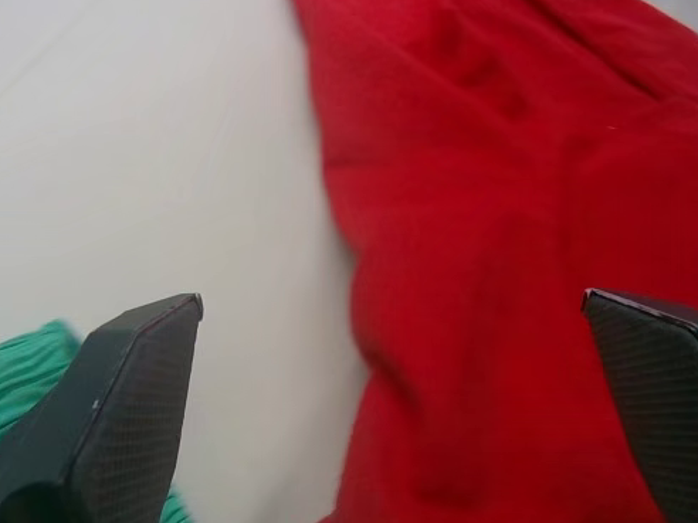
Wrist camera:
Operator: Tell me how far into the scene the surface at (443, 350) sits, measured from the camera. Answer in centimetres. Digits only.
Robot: 13.5
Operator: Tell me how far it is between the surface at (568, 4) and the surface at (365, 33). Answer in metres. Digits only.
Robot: 0.108
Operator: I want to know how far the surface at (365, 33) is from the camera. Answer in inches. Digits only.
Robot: 9.9
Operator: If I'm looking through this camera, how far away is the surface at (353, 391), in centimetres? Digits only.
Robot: 14.9
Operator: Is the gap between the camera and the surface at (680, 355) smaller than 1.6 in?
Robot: No
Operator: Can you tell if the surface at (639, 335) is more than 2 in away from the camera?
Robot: Yes
